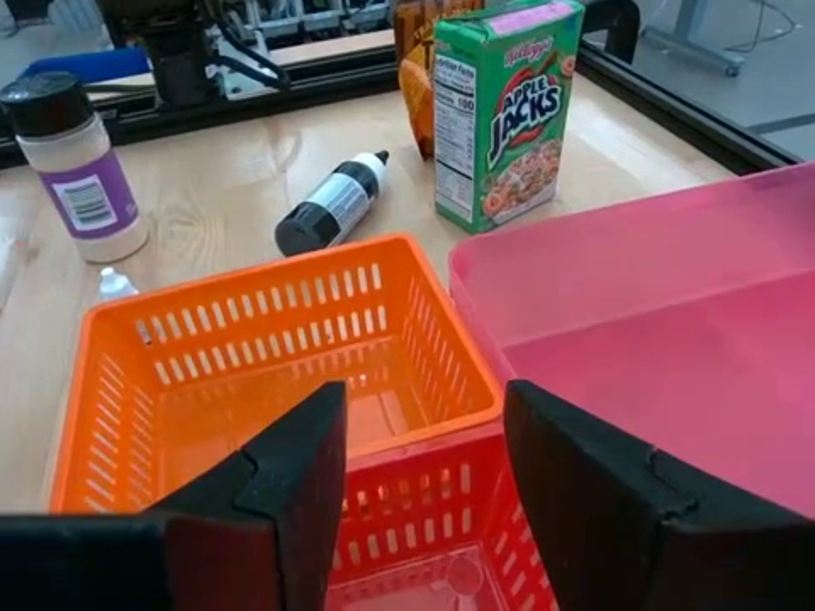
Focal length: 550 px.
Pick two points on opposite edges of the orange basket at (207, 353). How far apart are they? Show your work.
Physical size: about 14.8 cm
Opposite edges: (66, 420), (460, 323)
Size in pixels = sqrt((460 - 66)^2 + (420 - 323)^2) = 406 px
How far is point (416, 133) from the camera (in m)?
0.407
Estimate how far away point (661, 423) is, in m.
0.240
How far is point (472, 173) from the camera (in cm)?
31.9
